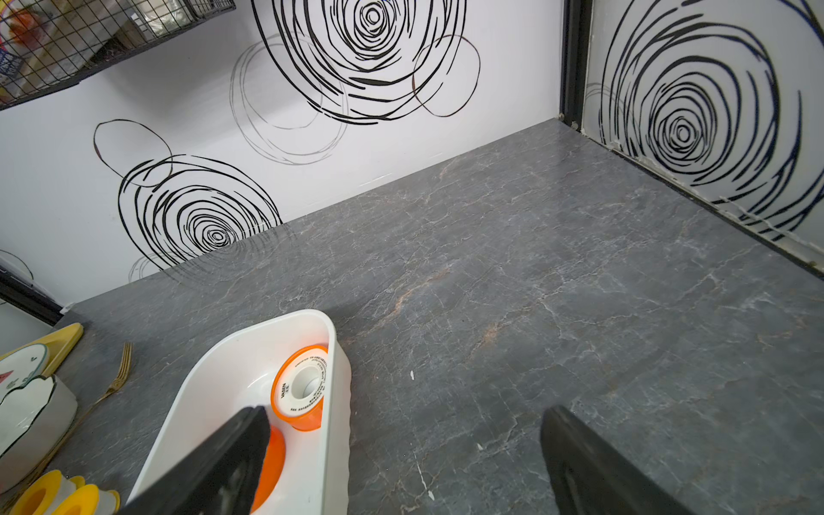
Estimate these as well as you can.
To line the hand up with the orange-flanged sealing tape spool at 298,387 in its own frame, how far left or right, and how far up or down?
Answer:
It's 4.2 inches to the left and 5.9 inches down.
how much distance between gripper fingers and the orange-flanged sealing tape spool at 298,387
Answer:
Around 9.1 inches, I'd say.
